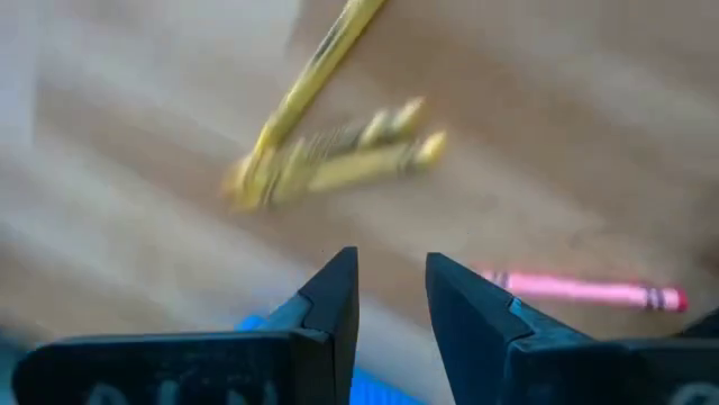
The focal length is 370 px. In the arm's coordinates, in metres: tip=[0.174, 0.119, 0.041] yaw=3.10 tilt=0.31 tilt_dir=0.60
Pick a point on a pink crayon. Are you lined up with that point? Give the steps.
Pink crayon: pixel (620, 294)
Going straight down, the gripper lands at: (423, 185)
Gap right in the picture ≈ 0.090 m
Gap up in the picture ≈ -0.043 m
Picture right, in the arm's axes = (cos(yaw), sin(yaw)) = (cos(3.10), sin(3.10)) = (-0.999, 0.042)
Picture up, in the arm's axes = (-sin(yaw), cos(yaw)) = (-0.042, -0.999)
Move = gap right × picture right + gap up × picture up = 0.090 × (-0.999, 0.042) + (-0.043) × (-0.042, -0.999) = (-0.088, 0.047) m
Goal = tip + move = (0.174, 0.119) + (-0.088, 0.047) = (0.086, 0.166) m
Distance to move = √((-0.088)² + 0.047²) = 0.100 m
Lined up (within 0.02 m)? 0.100 ≥ 0.02, so no
